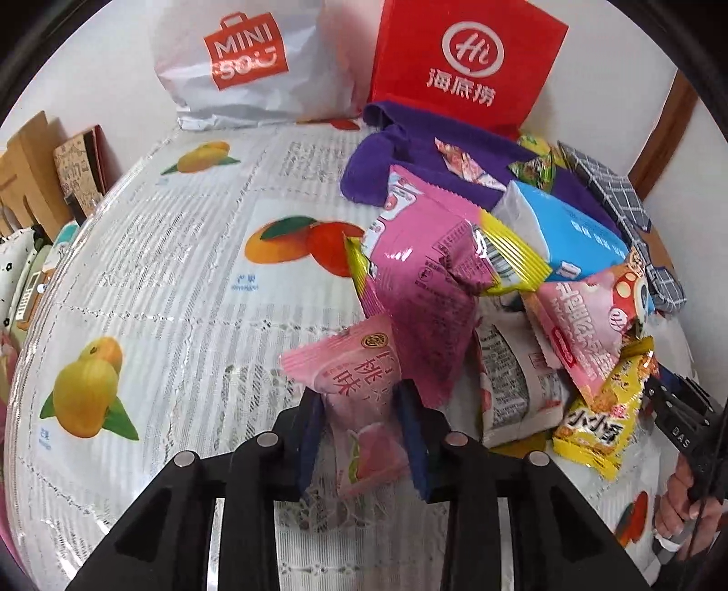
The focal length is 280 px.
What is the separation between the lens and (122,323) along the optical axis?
4.82 inches

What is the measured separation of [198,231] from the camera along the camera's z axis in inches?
6.59

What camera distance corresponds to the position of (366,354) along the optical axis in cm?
10.9

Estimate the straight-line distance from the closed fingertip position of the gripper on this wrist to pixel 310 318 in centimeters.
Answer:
4.5

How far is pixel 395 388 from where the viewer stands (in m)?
0.10

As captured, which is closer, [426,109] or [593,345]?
[593,345]

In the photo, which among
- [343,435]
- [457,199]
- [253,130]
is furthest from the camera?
[253,130]

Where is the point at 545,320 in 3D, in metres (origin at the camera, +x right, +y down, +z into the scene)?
(0.102, 0.003, 0.128)

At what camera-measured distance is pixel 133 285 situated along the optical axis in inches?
5.39

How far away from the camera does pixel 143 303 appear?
13.2 centimetres

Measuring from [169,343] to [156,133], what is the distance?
1.230ft

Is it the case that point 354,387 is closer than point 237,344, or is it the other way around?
point 354,387

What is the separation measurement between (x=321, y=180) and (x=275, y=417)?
189 millimetres

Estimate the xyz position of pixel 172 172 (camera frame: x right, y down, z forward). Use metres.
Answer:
(-0.185, -0.142, 0.204)

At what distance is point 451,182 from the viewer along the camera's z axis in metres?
0.19

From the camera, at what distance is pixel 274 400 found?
4.72 inches

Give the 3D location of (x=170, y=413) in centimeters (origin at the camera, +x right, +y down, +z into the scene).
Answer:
(-9.0, 4.7, 10.5)

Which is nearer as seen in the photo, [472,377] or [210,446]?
[210,446]

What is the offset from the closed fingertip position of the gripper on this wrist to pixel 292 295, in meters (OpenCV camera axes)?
(-0.037, -0.046, 0.021)

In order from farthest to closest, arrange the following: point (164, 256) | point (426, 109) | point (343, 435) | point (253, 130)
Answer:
1. point (426, 109)
2. point (253, 130)
3. point (164, 256)
4. point (343, 435)

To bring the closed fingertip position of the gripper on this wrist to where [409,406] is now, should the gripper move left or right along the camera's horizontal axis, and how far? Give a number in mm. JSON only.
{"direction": "right", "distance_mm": 17}

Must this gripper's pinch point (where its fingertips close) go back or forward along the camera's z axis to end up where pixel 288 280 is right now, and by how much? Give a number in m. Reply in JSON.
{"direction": "forward", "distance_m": 0.026}

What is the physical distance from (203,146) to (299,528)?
0.35 m

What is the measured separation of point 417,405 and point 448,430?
15mm

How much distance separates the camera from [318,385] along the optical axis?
104 millimetres

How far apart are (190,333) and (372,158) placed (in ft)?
0.56

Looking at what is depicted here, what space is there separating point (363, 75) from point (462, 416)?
1.448 ft
